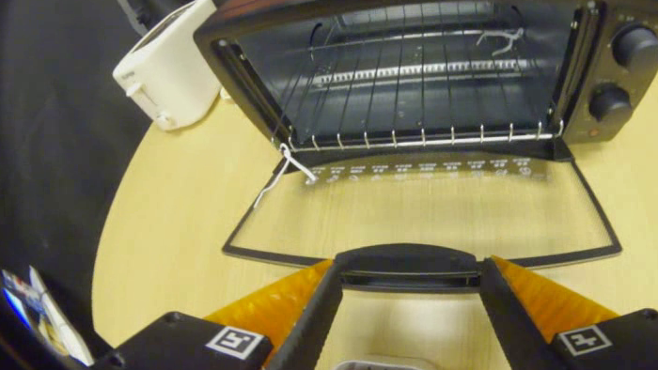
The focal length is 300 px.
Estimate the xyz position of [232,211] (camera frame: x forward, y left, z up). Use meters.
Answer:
(0.346, 0.116, -0.038)

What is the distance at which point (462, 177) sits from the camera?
25.7 cm

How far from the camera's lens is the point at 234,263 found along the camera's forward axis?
12.02 inches

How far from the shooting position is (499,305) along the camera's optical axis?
0.105m

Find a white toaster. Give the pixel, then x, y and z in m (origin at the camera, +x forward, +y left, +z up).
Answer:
[169,68], at (0.360, 0.245, 0.173)

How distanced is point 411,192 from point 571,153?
162 millimetres

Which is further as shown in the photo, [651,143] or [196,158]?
[196,158]

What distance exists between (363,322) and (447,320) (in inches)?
2.65

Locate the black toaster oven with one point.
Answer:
(425, 57)

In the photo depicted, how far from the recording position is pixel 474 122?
243 millimetres

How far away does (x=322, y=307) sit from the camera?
0.124 metres

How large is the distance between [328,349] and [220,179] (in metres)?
0.269

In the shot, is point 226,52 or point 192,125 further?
point 192,125

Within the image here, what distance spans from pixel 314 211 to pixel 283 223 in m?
0.036

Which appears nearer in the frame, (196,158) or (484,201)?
(484,201)

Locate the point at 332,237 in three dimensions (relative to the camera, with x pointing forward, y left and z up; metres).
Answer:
(0.277, -0.001, -0.055)

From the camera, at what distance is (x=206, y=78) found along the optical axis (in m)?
0.431

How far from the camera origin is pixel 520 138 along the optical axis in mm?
218

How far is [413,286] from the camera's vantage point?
0.688 feet
